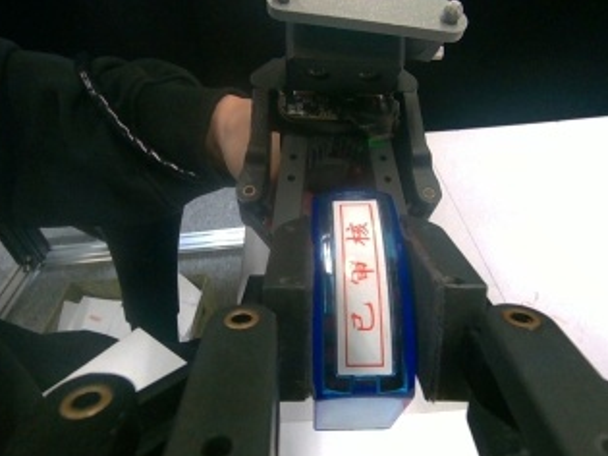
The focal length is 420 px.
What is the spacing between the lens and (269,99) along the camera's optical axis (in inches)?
7.05

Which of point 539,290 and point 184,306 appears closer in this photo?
point 539,290

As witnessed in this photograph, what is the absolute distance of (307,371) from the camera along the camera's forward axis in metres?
0.078

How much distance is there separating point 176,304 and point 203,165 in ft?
1.040

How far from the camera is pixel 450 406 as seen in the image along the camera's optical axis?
0.246 metres

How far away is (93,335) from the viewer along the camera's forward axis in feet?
1.154

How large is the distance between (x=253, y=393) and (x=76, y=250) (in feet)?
5.415

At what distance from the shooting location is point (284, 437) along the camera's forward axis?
24.3 centimetres

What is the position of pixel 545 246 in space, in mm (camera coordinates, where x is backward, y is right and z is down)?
(-342, 201, 15)

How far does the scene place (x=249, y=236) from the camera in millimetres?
384

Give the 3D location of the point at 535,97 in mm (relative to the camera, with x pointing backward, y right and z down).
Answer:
(-700, 396, -223)

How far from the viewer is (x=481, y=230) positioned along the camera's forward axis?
1.189 feet

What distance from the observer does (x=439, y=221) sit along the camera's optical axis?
378mm

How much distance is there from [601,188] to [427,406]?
0.964ft

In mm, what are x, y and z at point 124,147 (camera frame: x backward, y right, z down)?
(-265, -112, -50)

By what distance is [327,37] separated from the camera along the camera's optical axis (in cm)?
14.4

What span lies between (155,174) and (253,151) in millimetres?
128

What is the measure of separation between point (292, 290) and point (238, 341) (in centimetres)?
1.4

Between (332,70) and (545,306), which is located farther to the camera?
(545,306)

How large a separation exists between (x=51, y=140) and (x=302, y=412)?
229mm

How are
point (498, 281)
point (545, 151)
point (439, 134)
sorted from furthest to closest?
1. point (439, 134)
2. point (545, 151)
3. point (498, 281)

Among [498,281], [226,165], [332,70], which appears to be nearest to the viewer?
[332,70]

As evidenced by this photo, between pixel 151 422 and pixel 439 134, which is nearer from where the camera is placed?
pixel 151 422
